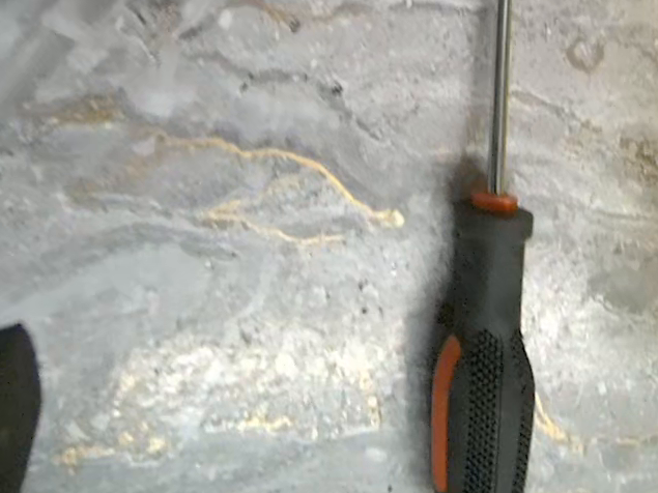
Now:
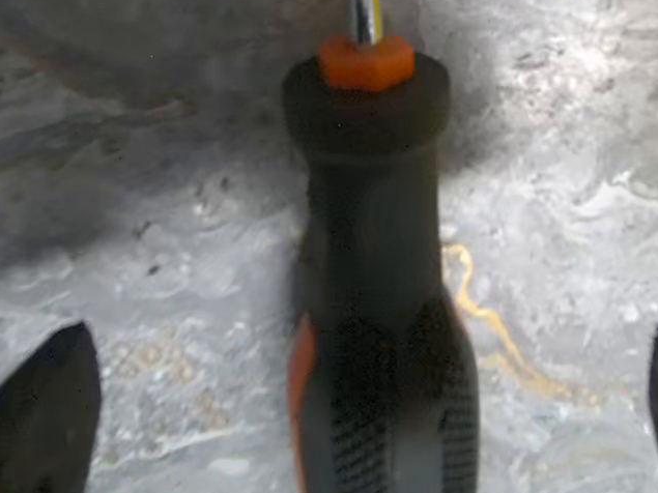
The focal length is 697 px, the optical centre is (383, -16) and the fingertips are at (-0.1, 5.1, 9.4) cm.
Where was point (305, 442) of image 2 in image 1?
[448, 405]
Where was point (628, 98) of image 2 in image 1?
[603, 250]
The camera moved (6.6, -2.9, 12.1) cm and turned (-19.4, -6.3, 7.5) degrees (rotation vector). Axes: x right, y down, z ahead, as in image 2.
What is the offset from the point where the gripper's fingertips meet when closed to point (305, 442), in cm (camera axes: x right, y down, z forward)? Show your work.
Same point in image 1: (448, 405)
Lens distortion: small
With the camera's turn undone = (448, 405) rotated by (19.4, 6.3, -7.5) degrees = (548, 119)
Disparity in y = 119 − 442 = -323 px
Pixels from centre = 119 − (-16) = 135 px
Depth = (focal length × move down − pixels from centre × move ahead) ÷ disparity = (697 × (-2.9) − 135 × 12.1) ÷ (-323) = (-2021.3 − 1633.5) ÷ (-323) = -3654.8 ÷ (-323) = 11.3 cm
Right of the camera ≈ -1.3 cm
Down from the camera ≈ 7.0 cm
Offset = (right, down, depth) − fingertips = (-1.3, 7.0, 11.3) − (-0.1, 5.1, 9.4) = (-1.2, 1.9, 1.9) cm
Between the fingers? no
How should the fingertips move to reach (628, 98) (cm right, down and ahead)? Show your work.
Same point in image 1: (603, 250)
Lens distortion: small, but non-square pixels can throw off triangulation
Depth ≈ 12.6 cm
Right of the camera ≈ 4.4 cm
Down from the camera ≈ 1.9 cm
Offset = (right, down, depth) − fingertips = (4.4, 1.9, 12.6) − (-0.1, 5.1, 9.4) = (4.5, -3.2, 3.2) cm
Between the fingers? no
